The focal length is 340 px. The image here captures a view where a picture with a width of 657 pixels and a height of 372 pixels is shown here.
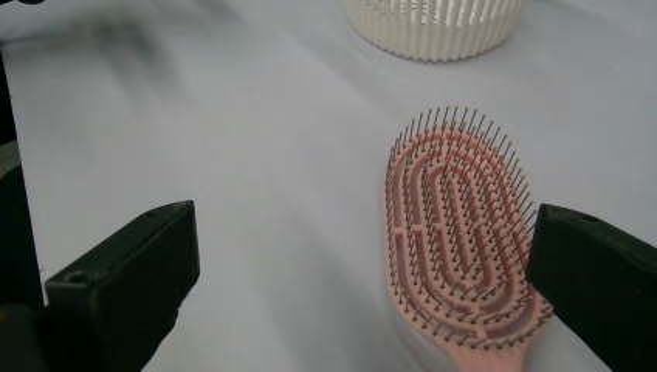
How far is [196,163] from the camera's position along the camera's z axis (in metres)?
0.227

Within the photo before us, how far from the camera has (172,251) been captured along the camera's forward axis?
0.246ft

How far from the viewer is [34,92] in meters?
0.298

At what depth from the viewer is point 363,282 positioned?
0.168 meters

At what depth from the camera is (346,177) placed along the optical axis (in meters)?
0.205

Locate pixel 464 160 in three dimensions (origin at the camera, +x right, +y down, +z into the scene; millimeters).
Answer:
(76, -15, 186)

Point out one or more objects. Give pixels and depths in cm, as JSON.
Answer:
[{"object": "basket", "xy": [433, 27], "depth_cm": 23.1}]

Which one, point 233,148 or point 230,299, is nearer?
point 230,299

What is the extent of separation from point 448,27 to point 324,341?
0.213 meters

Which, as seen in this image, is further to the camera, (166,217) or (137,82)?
(137,82)

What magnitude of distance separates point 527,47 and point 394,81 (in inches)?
4.19

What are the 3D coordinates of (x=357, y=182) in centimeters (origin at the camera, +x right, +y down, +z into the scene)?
(1.8, -0.3, 20.2)

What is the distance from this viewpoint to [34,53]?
0.333m

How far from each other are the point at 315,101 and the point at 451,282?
157 mm

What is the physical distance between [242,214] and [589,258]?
0.546 feet

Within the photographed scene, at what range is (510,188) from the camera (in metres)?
0.178

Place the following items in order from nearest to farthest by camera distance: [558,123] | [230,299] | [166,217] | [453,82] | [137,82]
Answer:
[166,217] < [230,299] < [558,123] < [453,82] < [137,82]

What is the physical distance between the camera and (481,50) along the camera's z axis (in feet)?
0.815
